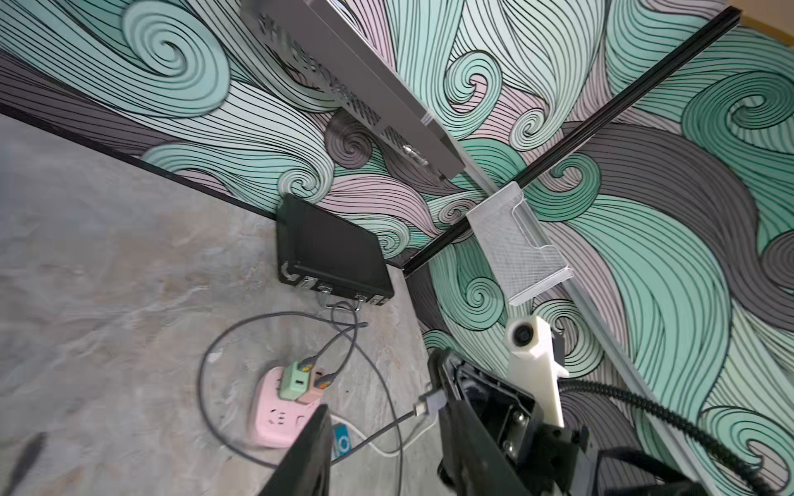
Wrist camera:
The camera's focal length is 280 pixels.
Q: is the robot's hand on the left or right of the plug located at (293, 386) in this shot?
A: Right
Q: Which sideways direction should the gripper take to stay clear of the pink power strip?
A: Right
